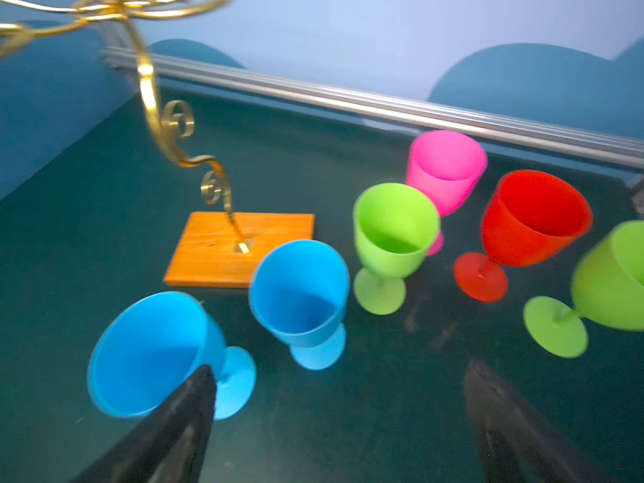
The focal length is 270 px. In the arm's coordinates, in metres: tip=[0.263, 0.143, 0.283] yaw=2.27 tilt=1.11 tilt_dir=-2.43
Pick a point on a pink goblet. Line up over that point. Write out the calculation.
Pink goblet: pixel (448, 159)
Where the gripper would land: (340, 420)
Offset right in the picture ≈ 0.152 m
Offset up in the picture ≈ 0.262 m
Picture right, in the arm's axes = (cos(yaw), sin(yaw)) = (cos(2.27), sin(2.27)) = (-0.644, 0.765)
Picture up, in the arm's axes = (-sin(yaw), cos(yaw)) = (-0.765, -0.644)
Move = offset right × picture right + offset up × picture up = 0.152 × (-0.644, 0.765) + 0.262 × (-0.765, -0.644) = (-0.298, -0.052) m
Target = tip + move = (0.263, 0.143) + (-0.298, -0.052) = (-0.035, 0.091) m
Length of the move = √((-0.298)² + (-0.052)²) = 0.303 m
Lined up to begin with (within 0.02 m)? 0.303 ≥ 0.02, so no
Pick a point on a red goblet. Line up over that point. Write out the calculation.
Red goblet: pixel (537, 215)
Where the gripper would land: (340, 420)
Offset right in the picture ≈ 0.240 m
Offset up in the picture ≈ 0.181 m
Picture right, in the arm's axes = (cos(yaw), sin(yaw)) = (cos(2.27), sin(2.27)) = (-0.644, 0.765)
Picture up, in the arm's axes = (-sin(yaw), cos(yaw)) = (-0.765, -0.644)
Move = offset right × picture right + offset up × picture up = 0.240 × (-0.644, 0.765) + 0.181 × (-0.765, -0.644) = (-0.293, 0.067) m
Target = tip + move = (0.263, 0.143) + (-0.293, 0.067) = (-0.030, 0.210) m
Length of the move = √((-0.293)² + 0.067²) = 0.301 m
Lined up to begin with (within 0.02 m)? 0.301 ≥ 0.02, so no
